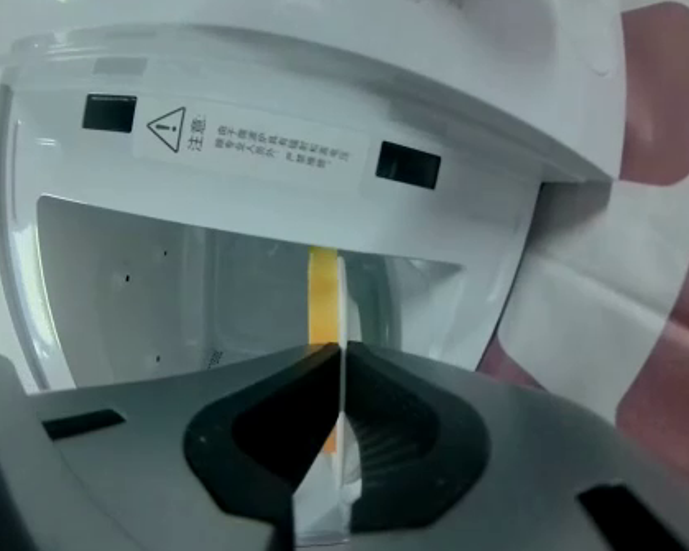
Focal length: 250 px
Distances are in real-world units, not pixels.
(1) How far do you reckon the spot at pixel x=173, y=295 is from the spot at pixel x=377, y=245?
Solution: About 27.3 cm
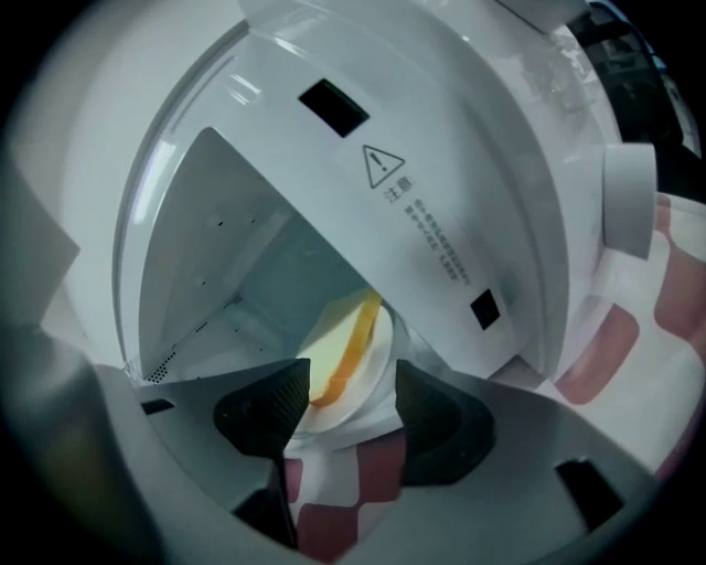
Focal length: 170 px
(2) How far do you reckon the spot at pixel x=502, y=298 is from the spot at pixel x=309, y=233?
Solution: About 29.7 cm
